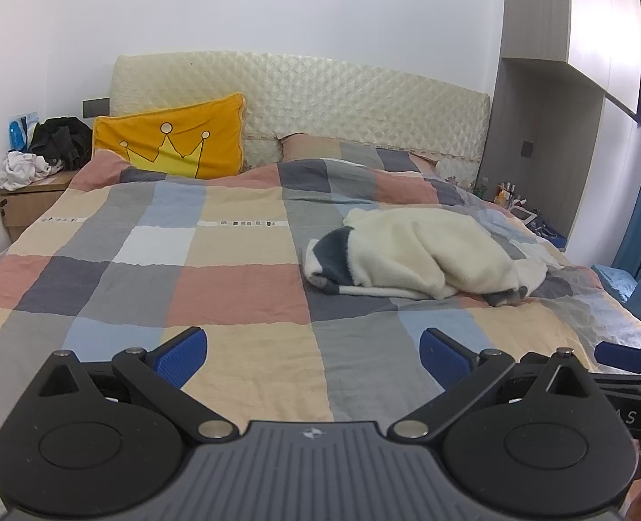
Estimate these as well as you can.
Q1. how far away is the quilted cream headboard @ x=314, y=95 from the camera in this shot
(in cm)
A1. 126.8 centimeters

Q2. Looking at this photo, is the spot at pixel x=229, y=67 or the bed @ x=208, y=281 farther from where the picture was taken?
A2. the spot at pixel x=229, y=67

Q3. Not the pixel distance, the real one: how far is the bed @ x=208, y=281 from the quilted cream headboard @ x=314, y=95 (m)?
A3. 1.001 meters

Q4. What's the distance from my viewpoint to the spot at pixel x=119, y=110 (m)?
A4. 1.126 meters

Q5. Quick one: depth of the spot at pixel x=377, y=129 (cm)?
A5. 135.8 centimeters

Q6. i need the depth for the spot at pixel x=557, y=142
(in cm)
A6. 135.9 centimeters

